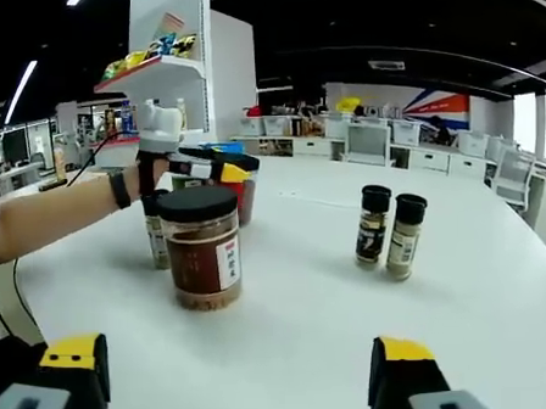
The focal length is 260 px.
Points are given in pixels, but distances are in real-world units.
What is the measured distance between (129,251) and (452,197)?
842 millimetres

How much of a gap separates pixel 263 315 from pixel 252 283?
0.206 feet

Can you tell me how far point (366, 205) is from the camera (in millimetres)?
318

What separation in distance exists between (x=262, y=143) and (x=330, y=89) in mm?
4316

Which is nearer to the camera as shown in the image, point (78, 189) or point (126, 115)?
point (78, 189)

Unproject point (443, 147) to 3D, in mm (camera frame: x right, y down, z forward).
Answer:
(1844, -617, 2280)

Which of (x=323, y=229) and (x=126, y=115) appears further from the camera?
(x=126, y=115)

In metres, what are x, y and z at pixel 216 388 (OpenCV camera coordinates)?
(-0.041, 0.150, 0.166)

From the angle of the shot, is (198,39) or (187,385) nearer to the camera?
(187,385)

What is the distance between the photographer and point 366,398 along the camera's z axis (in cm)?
15.2

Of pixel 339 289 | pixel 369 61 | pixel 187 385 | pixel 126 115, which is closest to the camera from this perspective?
pixel 187 385

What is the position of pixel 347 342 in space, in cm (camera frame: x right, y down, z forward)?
(7.6, 13.1, 21.5)

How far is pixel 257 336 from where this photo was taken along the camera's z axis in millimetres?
226

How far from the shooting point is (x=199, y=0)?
1058 millimetres

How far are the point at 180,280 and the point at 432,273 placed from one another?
33.4 cm

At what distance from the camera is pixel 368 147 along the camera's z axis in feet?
7.524

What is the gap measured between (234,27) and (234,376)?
3.879m

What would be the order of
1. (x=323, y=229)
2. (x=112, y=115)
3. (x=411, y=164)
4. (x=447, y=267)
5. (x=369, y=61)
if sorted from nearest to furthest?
1. (x=447, y=267)
2. (x=323, y=229)
3. (x=112, y=115)
4. (x=411, y=164)
5. (x=369, y=61)

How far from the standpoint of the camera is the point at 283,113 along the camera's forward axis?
9.128 feet

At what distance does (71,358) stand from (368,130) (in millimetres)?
2495

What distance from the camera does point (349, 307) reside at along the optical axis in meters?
0.264

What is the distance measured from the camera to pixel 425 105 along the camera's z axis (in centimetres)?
562.7

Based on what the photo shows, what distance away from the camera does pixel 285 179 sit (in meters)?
0.836
